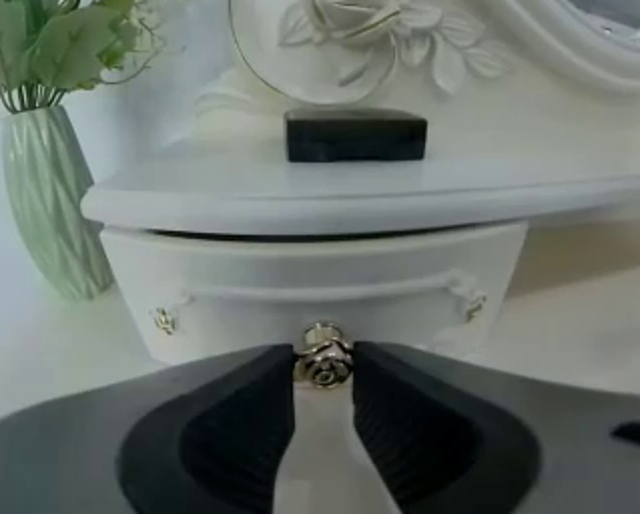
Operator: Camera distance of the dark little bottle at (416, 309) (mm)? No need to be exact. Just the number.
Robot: not visible
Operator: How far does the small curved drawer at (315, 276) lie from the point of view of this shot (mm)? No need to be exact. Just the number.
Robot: 107
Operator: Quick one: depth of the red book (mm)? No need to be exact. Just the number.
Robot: not in the image
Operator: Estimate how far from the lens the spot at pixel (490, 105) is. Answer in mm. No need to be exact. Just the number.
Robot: 195
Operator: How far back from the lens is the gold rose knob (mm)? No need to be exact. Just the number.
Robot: 108
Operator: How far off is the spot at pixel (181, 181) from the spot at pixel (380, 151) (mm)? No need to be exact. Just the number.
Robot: 81
